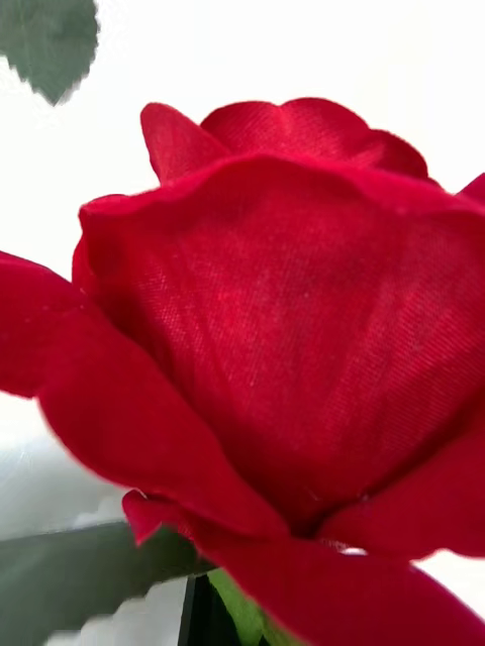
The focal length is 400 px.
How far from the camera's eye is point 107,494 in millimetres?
103

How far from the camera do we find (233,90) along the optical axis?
0.099 meters

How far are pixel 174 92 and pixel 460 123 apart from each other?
7.2 cm

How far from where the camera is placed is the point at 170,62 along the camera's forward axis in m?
0.099

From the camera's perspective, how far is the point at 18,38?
97 millimetres

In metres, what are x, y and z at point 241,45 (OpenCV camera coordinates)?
(0.001, -0.070, 0.099)

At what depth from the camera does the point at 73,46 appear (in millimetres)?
99

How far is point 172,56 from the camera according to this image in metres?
0.099

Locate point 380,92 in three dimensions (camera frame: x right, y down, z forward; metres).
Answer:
(0.036, -0.058, 0.098)

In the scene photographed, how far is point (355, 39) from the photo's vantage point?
0.098 metres

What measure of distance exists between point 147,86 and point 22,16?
0.109 ft

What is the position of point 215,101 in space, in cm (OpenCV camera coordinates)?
(-0.5, -5.6, 9.9)

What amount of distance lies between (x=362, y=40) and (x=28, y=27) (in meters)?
0.082

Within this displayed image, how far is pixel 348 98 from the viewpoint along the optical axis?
9.9 cm

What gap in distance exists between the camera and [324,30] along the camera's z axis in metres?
0.098

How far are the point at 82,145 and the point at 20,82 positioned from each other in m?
0.022

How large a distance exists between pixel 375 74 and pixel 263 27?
0.030 metres
